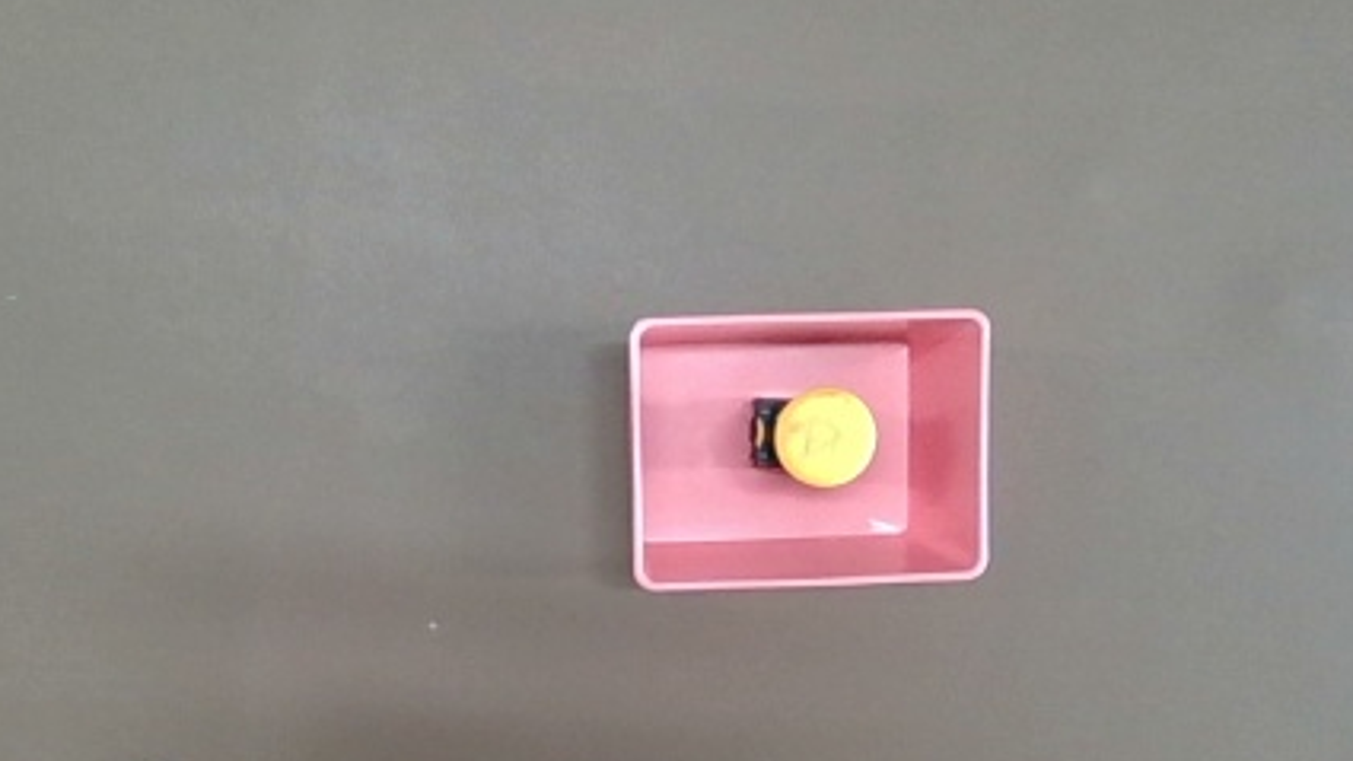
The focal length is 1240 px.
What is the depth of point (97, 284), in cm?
55.0
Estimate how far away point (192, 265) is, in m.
0.550
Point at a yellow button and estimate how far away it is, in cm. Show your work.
Location: (829, 425)
Opposite edges: (775, 437), (877, 437)
Size in pixels = 877 - 775 = 102 px
Real size ≈ 4.0 cm
Depth = focal length * real size / size in pixels = 1240 * 4.0 / 102 = 48.6 cm
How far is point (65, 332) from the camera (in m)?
0.552
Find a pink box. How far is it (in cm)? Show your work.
Location: (724, 526)
Opposite edges: (631, 455), (985, 445)
Size in pixels = sqrt((985 - 631)^2 + (455 - 445)^2) = 354 px
Real size ≈ 15.1 cm
Depth = focal length * real size / size in pixels = 1240 * 15.1 / 354 = 52.9 cm
